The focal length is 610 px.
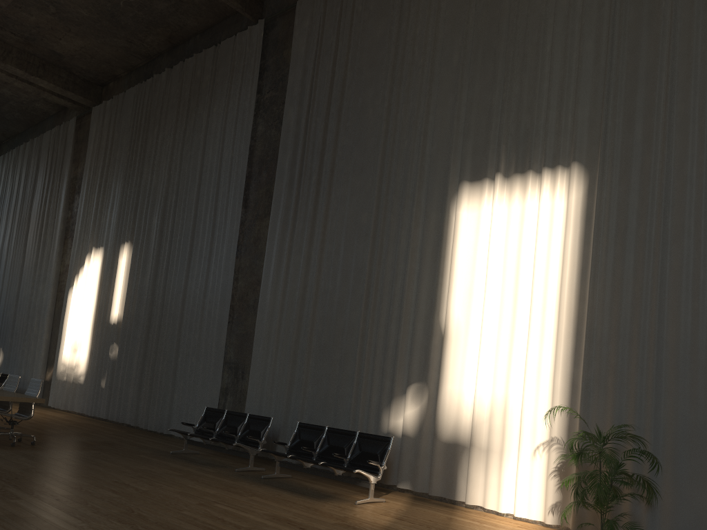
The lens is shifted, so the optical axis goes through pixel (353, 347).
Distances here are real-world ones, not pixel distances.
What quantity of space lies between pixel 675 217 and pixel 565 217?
50.0 inches

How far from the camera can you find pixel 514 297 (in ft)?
25.5

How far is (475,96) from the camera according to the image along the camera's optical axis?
857cm

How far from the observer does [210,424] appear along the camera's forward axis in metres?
10.4

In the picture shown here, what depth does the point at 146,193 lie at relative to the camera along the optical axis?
14.7 meters

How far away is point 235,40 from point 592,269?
9.68 m

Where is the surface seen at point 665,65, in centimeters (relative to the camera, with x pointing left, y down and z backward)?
(-355, -320, -690)

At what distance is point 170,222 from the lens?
13745mm

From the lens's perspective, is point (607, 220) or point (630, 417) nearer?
point (630, 417)

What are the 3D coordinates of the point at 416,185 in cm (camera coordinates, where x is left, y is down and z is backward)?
(-94, -241, -902)

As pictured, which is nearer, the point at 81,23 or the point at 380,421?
the point at 380,421

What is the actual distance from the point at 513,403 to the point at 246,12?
32.3 ft

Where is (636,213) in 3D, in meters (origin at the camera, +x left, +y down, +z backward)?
(-3.22, -1.52, -6.91)

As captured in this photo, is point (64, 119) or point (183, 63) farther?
point (64, 119)

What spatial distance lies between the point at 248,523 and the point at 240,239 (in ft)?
24.7

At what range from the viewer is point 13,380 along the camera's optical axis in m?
10.1

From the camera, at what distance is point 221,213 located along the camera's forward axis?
12.4 m

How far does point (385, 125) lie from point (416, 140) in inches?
28.2

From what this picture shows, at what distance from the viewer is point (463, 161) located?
852 centimetres

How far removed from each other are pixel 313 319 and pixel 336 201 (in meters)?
2.03

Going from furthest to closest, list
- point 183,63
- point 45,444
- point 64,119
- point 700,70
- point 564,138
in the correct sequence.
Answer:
point 64,119
point 183,63
point 45,444
point 564,138
point 700,70

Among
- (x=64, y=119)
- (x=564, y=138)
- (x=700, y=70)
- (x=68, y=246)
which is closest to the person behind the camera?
(x=700, y=70)

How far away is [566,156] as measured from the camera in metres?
7.59
